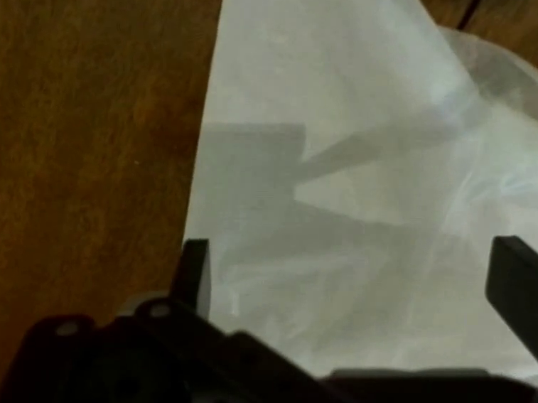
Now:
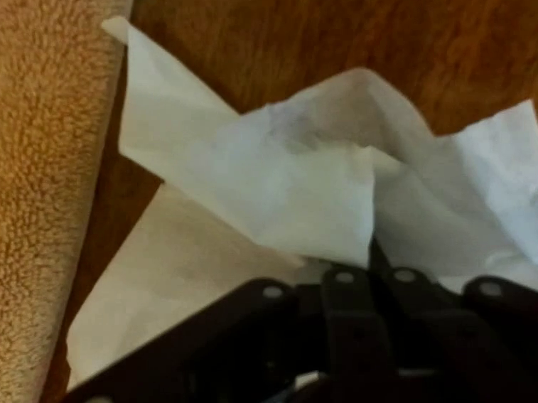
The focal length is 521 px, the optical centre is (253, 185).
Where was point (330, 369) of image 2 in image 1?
on the gripper
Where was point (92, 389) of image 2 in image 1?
on the gripper
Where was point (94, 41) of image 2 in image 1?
out of view
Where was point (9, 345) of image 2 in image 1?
out of view
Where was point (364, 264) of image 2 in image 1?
on the gripper
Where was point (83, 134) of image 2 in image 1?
out of view
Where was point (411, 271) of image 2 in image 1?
on the gripper
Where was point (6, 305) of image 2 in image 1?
out of view
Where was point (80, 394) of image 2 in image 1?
on the gripper
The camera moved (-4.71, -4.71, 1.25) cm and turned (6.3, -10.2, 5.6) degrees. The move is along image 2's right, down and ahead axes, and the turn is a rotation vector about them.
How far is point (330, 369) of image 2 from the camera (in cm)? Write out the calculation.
Same point in image 1: it moves with the camera, so can't triangulate
Estimated depth ≈ 8.8 cm
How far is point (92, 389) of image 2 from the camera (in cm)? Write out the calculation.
Same point in image 1: it moves with the camera, so can't triangulate
Estimated depth ≈ 9.1 cm
